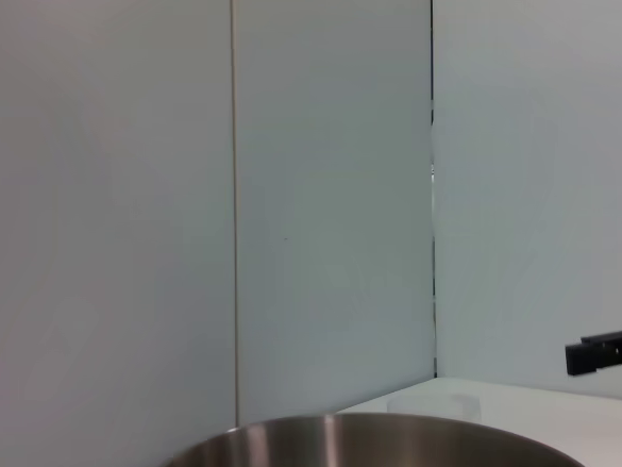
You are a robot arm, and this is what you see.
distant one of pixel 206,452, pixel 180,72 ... pixel 180,72
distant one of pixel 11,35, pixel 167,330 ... pixel 167,330
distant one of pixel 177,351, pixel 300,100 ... pixel 300,100
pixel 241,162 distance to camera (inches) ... 25.9
